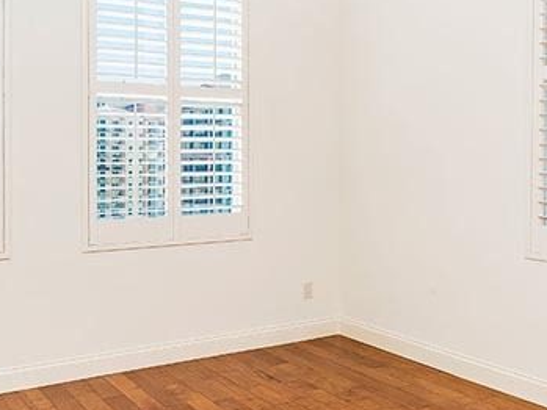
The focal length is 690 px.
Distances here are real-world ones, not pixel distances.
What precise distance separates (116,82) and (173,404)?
1749 millimetres

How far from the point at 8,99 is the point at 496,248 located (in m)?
2.63

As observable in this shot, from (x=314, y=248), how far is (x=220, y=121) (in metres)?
1.10

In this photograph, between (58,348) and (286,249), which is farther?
(286,249)

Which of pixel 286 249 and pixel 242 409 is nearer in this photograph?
pixel 242 409

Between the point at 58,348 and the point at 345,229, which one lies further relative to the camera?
the point at 345,229

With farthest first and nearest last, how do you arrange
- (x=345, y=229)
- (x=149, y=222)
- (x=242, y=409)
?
(x=345, y=229) > (x=149, y=222) > (x=242, y=409)

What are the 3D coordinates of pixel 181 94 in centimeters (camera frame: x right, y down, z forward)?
(-54, -64, 401)

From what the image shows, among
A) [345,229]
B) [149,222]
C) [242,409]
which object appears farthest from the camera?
[345,229]

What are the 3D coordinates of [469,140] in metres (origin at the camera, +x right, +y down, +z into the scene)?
(1.05, -0.35, 3.84)

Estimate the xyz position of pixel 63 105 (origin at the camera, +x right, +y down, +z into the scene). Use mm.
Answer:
(-1121, -532, 3631)

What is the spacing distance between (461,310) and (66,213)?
87.5 inches

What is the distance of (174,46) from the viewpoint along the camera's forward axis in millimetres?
3967

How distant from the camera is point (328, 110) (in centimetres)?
469

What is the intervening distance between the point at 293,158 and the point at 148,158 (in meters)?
1.06

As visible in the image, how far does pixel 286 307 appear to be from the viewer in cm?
455

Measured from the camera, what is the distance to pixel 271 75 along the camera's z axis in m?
4.42

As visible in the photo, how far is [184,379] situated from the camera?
3.76 metres

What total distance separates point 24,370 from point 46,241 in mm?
683

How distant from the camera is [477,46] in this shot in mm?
3780

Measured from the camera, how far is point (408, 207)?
4.25m

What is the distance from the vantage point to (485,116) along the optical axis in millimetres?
3751

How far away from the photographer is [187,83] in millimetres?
4035
